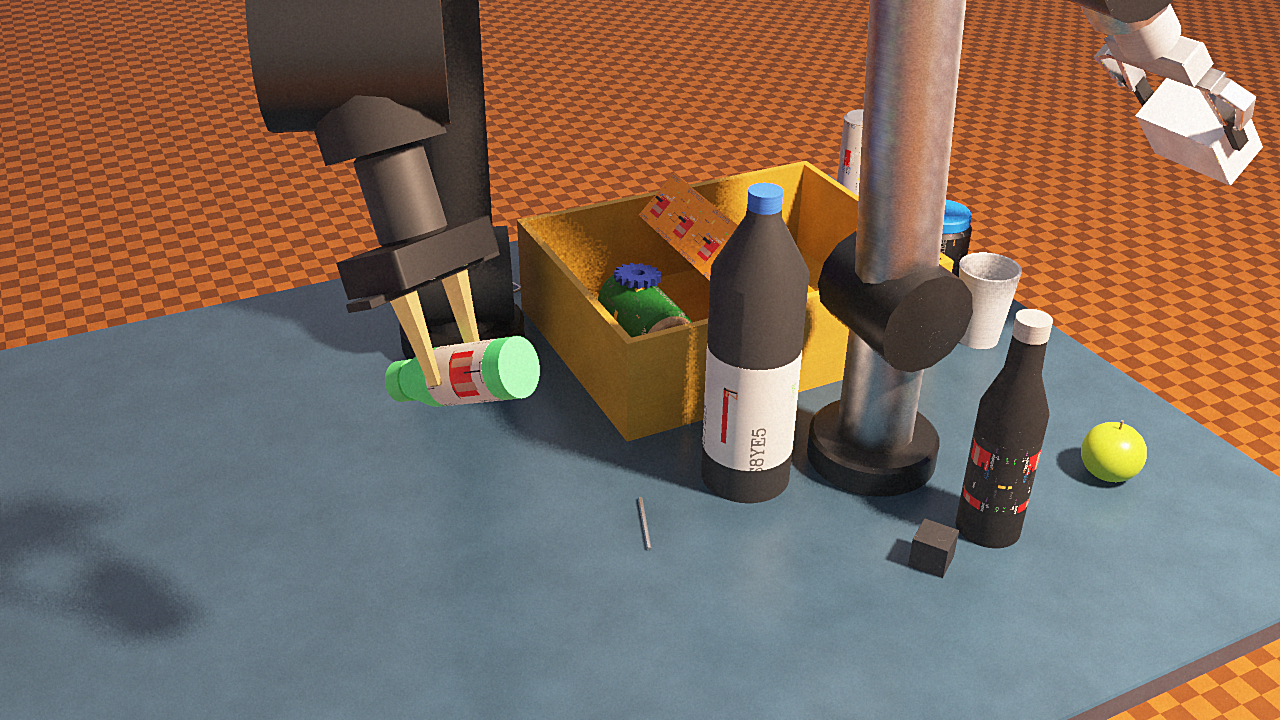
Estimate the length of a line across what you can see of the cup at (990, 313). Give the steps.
Real size ≈ 11.0 cm
Opposite edges: (990, 253), (990, 347)
Size in pixels = 347 − 253 = 94 px
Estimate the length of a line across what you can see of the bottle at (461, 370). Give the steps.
Real size ≈ 4.1 cm
Opposite edges: (458, 344), (466, 403)
Size in pixels = √((466 − 458)² + (403 − 344)²) = 60 px
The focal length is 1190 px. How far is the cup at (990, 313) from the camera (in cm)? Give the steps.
Distance = focal length × real size ÷ size in pixels = 1190 × 11.0 ÷ 94 = 139.3 cm
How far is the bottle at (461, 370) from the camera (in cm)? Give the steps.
Distance = focal length × real size ÷ size in pixels = 1190 × 4.1 ÷ 60 = 81.3 cm
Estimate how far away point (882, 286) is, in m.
1.058
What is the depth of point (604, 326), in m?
1.211
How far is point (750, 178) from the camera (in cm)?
150.2
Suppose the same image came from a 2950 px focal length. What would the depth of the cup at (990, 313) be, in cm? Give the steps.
Distance = focal length × real size ÷ size in pixels = 2950 × 11.0 ÷ 94 = 345.2 cm
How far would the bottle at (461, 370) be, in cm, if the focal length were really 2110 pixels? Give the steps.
Distance = focal length × real size ÷ size in pixels = 2110 × 4.1 ÷ 60 = 144.2 cm
